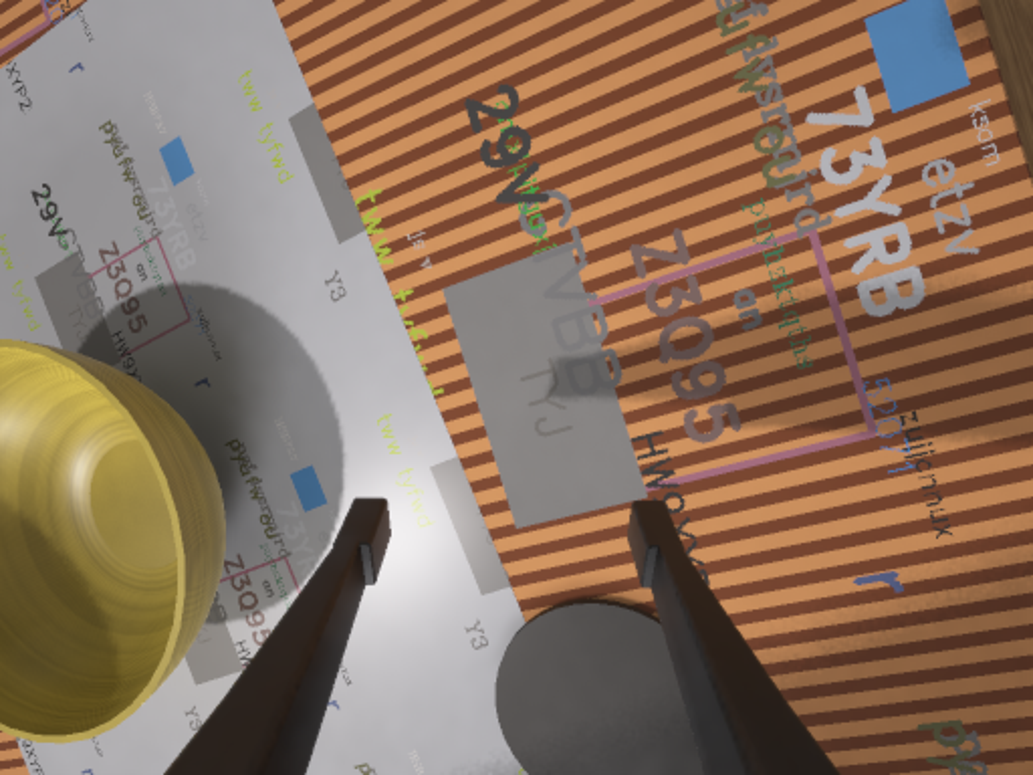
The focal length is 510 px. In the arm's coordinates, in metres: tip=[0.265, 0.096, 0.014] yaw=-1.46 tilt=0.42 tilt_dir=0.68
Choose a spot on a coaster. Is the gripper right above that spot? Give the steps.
Coaster: at (594, 695)
Going straight down, the gripper lands at: (549, 464)
Gap right in the picture ≈ 0.020 m
Gap up in the picture ≈ -0.089 m
Picture right, in the arm's axes = (cos(yaw), sin(yaw)) = (cos(-1.46), sin(-1.46)) = (0.111, -0.994)
Picture up, in the arm's axes = (-sin(yaw), cos(yaw)) = (0.994, 0.111)
Move = gap right * picture right + gap up * picture up = 0.020 * (0.111, -0.994) + (-0.089) * (0.994, 0.111) = (-0.086, -0.030) m
Target = tip + move = (0.265, 0.096) + (-0.086, -0.030) = (0.179, 0.066) m
Distance to move = sqrt((-0.086)^2 + (-0.030)^2) = 0.091 m
Lined up (within 0.02 m)? 0.091 >= 0.02, so no
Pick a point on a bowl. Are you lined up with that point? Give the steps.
Bowl: at (95, 543)
Going straight down, the gripper lands at: (549, 464)
Gap right in the picture ≈ -0.222 m
Gap up in the picture ≈ -0.053 m
Picture right, in the arm's axes = (cos(yaw), sin(yaw)) = (cos(-1.46), sin(-1.46)) = (0.111, -0.994)
Picture up, in the arm's axes = (-sin(yaw), cos(yaw)) = (0.994, 0.111)
Move = gap right * picture right + gap up * picture up = -0.222 * (0.111, -0.994) + (-0.053) * (0.994, 0.111) = (-0.077, 0.215) m
Target = tip + move = (0.265, 0.096) + (-0.077, 0.215) = (0.188, 0.311) m
Distance to move = sqrt((-0.077)^2 + 0.215^2) = 0.228 m
Lined up (within 0.02 m)? 0.228 >= 0.02, so no
